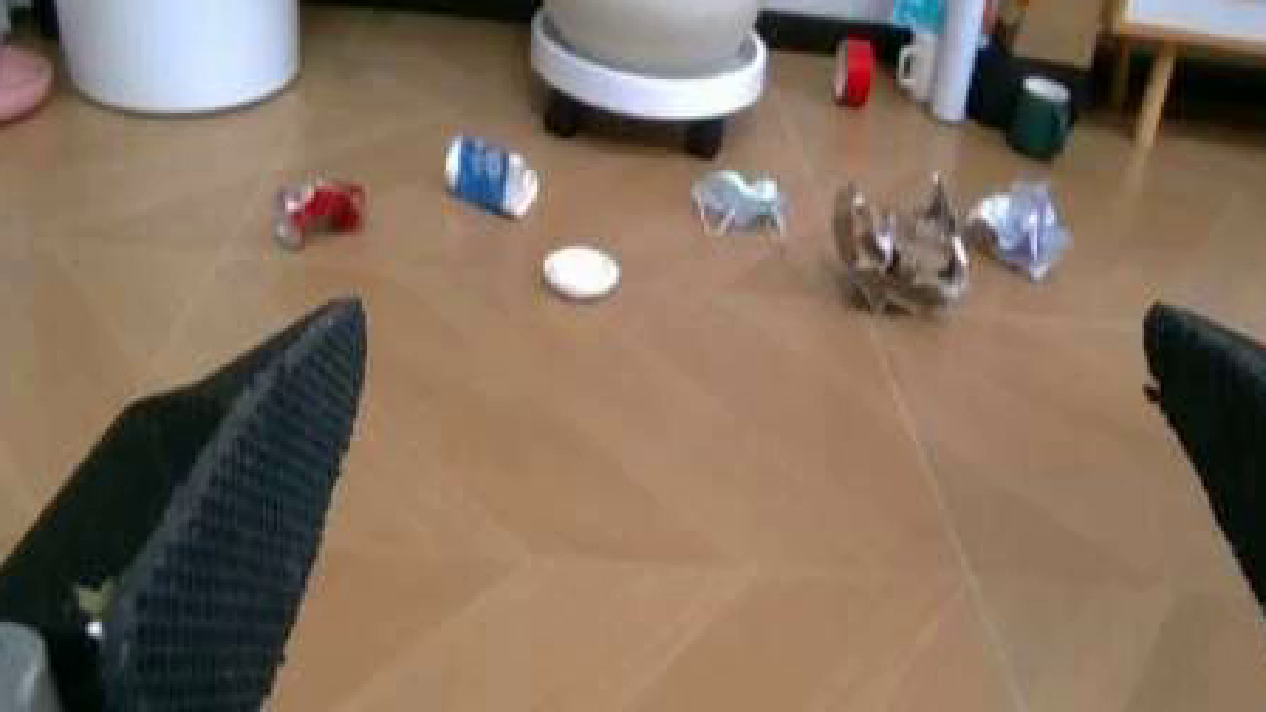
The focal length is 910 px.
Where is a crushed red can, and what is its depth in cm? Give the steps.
Position in the image: (323, 204)
Edge pixels: (278, 213), (363, 213)
Span in pixels = 363 − 278 = 85 px
Physical span ≈ 10.4 cm
Depth = focal length × physical span / span in pixels = 910 × 10.4 / 85 = 111.3 cm
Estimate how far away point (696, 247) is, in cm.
127.0
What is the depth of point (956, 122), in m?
1.747
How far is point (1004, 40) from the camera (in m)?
1.710
